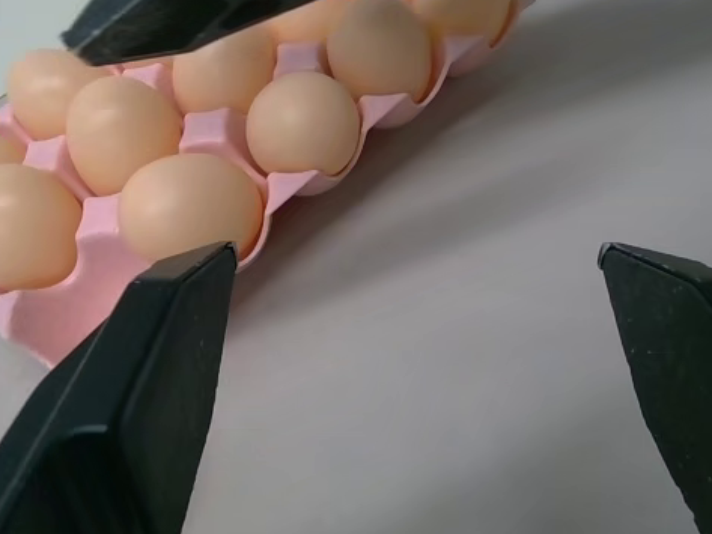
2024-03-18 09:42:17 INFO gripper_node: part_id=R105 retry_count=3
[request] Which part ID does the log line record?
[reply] The log line records the part ID R105.
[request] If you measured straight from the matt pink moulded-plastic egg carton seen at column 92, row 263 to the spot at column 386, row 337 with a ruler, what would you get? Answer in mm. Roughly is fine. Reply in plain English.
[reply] The distance is about 96mm.
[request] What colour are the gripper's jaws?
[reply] The gripper's jaws are black.
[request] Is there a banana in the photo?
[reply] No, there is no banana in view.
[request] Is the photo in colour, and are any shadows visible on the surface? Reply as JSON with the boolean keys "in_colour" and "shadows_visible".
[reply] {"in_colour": true, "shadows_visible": true}
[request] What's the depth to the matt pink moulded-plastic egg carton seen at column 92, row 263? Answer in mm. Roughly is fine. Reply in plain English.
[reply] I'd say 190mm.
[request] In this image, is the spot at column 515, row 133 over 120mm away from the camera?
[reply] yes
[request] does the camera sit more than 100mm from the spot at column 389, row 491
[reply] yes
